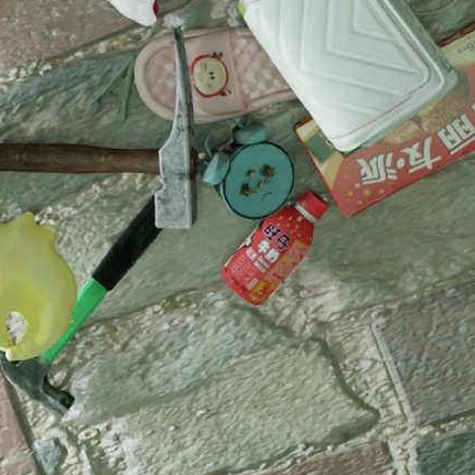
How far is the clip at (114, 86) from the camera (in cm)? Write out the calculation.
Edges: (133, 55), (120, 120)
Physical size across the view ≈ 7.5 cm
Size in the image = √((133 - 120)² + (120 - 55)²) = 66 px
Focal length ≈ 1010 px
Depth = focal length · physical size / size in the image = 1010 · 7.5 / 66 = 114.8 cm
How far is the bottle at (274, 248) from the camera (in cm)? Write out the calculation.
Edges: (321, 197), (236, 294)
Physical size across the view ≈ 14.3 cm
Size in the image = √((321 - 236)² + (294 - 197)²) = 129 px
Depth = focal length · physical size / size in the image = 1010 · 14.3 / 129 = 112.0 cm
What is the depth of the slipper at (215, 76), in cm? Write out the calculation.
Edges: (138, 93), (277, 69)
Physical size across the view ≈ 15.5 cm
Size in the image = √((277 - 138)² + (93 - 69)²) = 141 px
Depth = focal length · physical size / size in the image = 1010 · 15.5 / 141 = 111.0 cm
